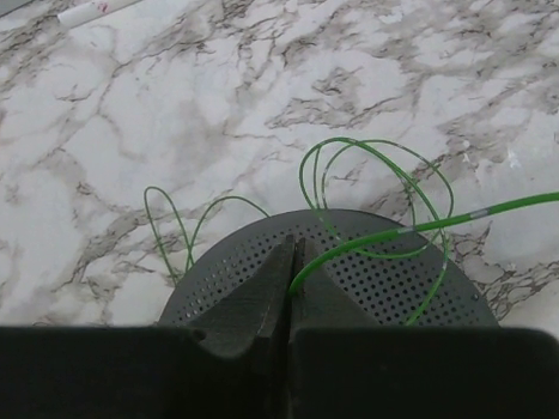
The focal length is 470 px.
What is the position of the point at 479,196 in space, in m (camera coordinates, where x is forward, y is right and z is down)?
(0.295, 0.130, -0.008)

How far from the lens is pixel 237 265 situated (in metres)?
0.264

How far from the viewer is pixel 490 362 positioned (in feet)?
0.103

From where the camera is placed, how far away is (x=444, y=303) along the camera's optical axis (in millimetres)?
237

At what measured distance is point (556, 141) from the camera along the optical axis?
0.284m

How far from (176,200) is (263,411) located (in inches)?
11.74

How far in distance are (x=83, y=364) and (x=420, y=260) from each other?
8.86 inches

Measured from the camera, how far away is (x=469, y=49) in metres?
0.296

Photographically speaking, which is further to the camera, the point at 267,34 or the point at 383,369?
the point at 267,34

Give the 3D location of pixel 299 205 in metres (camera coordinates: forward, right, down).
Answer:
(0.324, 0.014, -0.003)

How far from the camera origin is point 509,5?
29.0 cm

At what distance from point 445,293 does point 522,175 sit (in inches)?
4.24

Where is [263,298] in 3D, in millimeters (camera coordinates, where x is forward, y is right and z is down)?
(94, -3, 18)

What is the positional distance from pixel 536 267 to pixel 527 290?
0.016m

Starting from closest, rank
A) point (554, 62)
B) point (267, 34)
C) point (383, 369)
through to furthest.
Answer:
point (383, 369) < point (554, 62) < point (267, 34)

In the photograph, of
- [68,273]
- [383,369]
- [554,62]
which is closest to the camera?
[383,369]

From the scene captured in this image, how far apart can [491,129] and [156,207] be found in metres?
0.239

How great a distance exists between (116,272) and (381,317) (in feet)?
0.674

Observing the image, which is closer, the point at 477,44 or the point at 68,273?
the point at 477,44

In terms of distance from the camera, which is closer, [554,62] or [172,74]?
[554,62]

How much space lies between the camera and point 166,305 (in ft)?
0.896

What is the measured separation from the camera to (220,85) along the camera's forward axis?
1.110 ft

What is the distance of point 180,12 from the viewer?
13.63 inches
